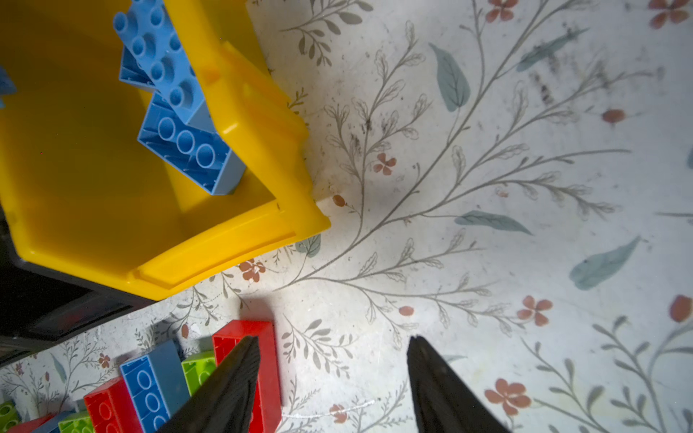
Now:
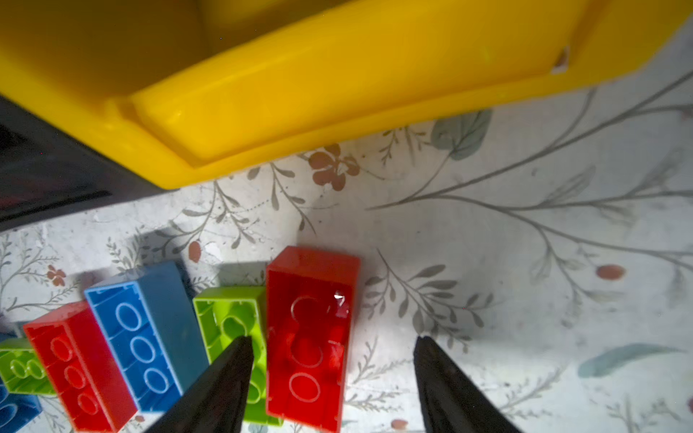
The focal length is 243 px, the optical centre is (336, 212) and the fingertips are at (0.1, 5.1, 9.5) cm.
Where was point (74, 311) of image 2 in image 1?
[113, 382]
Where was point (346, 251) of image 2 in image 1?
[267, 318]
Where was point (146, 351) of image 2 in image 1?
[155, 403]
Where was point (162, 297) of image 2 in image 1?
[164, 363]
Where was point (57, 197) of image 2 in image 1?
[107, 311]
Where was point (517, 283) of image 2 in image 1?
[362, 325]
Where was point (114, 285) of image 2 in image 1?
[136, 359]
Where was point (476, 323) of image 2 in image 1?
[348, 355]
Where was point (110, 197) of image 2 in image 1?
[133, 308]
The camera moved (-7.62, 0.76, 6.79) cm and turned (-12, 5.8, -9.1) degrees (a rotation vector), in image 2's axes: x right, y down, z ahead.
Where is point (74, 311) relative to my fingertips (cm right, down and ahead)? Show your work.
Match in image 1: (113, 382)
Lens distortion: small, but non-square pixels can throw off triangulation
Depth by eye ~ 12.2 cm
Right of the camera ~ -13.2 cm
Down from the camera ~ 4.7 cm
Offset = (right, down, depth) - fingertips = (-13.2, 4.7, 12.2) - (0.1, 5.1, 9.5) = (-13.3, -0.4, 2.7) cm
Between the fingers? no
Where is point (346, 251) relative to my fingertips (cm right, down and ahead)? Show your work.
Match in image 1: (267, 318)
Lens distortion: small
Corrected for the turn = (267, 318) rotated by (12, -5.8, 9.1) degrees = (233, 251)
Parallax in x = 233 - 346 = -113 px
Pixels from centre = 233 - 336 = -103 px
Depth = (focal length * move right - pixels from centre * move ahead) / parallax = (243 * (-7.62) - (-103) * 6.79) / (-113) = (-1851.66 - (-699.37)) / (-113) = -1152.29 / (-113) = 10.2 cm
Right of the camera = (x - centre x) * depth / focal length = (346 - 336) * 10.2 / 243 = 0.4 cm
Down from the camera = (y - centre y) * depth / focal length = (251 - 212) * 10.2 / 243 = 1.6 cm
Offset = (right, down, depth) - fingertips = (0.4, 1.6, 10.2) - (0.1, 5.1, 9.5) = (0.3, -3.5, 0.7) cm
Between the fingers? no
